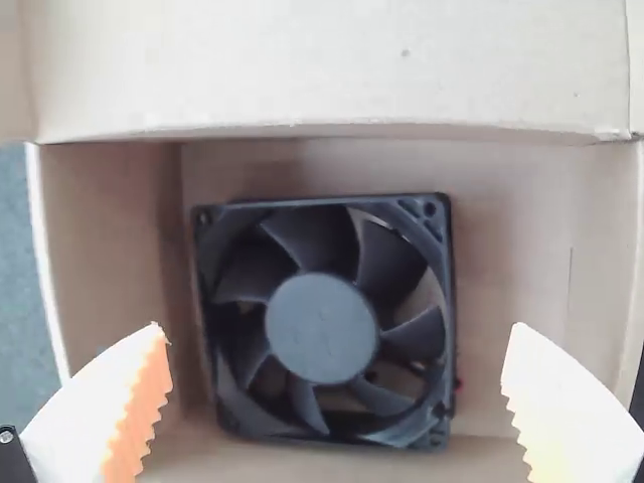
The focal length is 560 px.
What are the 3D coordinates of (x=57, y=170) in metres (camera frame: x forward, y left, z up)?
(0.160, 0.089, 0.027)

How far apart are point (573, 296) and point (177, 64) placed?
0.164m

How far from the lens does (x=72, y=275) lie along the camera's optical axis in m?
0.170

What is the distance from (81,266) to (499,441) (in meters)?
0.178

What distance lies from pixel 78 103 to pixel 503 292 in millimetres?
170

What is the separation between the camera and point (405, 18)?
11.6 cm

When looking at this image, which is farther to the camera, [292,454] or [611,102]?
[292,454]

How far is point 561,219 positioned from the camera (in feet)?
0.649

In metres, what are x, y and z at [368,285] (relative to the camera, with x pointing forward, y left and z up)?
(0.198, -0.014, -0.011)

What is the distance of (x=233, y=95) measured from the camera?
13.2 centimetres

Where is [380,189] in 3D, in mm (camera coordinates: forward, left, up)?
(218, -20, 25)

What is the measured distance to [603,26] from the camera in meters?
0.102

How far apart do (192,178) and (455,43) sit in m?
0.154

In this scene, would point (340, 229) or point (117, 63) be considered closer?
point (117, 63)

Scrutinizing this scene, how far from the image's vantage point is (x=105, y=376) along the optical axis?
0.107 meters

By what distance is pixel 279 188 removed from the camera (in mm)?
230

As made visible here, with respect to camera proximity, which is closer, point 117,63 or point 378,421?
point 117,63

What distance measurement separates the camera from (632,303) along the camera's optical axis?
0.389ft

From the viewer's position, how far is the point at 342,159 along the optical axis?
220 mm

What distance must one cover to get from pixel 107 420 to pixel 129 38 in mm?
101

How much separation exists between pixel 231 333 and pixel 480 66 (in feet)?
0.472

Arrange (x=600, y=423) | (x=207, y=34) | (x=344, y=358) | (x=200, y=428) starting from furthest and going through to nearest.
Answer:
(x=200, y=428), (x=344, y=358), (x=207, y=34), (x=600, y=423)

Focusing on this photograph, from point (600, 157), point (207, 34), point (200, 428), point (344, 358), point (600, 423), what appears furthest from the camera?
point (200, 428)
